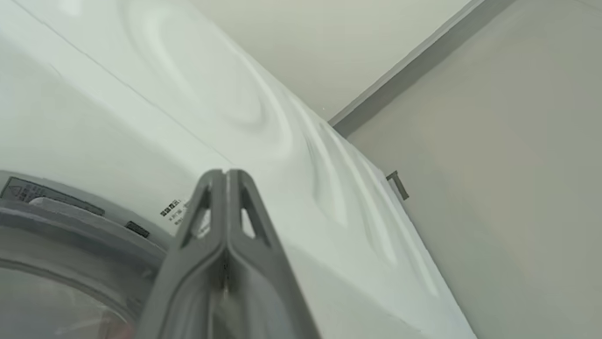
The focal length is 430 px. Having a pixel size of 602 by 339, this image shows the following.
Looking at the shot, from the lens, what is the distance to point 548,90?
2.404ft

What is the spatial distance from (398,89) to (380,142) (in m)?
0.15

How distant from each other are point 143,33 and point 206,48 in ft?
0.54

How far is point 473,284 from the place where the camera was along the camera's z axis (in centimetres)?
61.6

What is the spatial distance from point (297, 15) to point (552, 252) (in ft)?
1.93

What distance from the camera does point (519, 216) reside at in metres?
0.63

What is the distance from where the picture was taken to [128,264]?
0.30 m

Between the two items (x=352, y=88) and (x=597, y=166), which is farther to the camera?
(x=352, y=88)

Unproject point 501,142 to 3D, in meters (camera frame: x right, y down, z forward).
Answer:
(0.302, -0.042, 0.734)

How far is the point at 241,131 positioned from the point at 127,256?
0.20 metres

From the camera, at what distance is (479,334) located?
56.8 cm

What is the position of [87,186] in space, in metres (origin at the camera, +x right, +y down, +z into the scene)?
(-0.160, 0.012, 0.299)

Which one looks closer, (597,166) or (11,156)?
(11,156)

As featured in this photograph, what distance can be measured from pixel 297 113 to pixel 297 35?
9.80 inches

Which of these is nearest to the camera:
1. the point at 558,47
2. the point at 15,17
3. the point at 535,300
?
the point at 15,17

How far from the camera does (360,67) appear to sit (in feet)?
3.10

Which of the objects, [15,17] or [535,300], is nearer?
[15,17]

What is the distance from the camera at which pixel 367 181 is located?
2.351 feet

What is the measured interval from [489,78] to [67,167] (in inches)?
30.14

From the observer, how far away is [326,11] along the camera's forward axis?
87.6 cm

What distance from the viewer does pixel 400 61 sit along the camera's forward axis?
0.95m

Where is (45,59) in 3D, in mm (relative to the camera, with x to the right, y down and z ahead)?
(-166, -73, 254)

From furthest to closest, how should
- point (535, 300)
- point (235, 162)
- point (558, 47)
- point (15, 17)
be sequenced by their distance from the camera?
point (558, 47), point (535, 300), point (235, 162), point (15, 17)
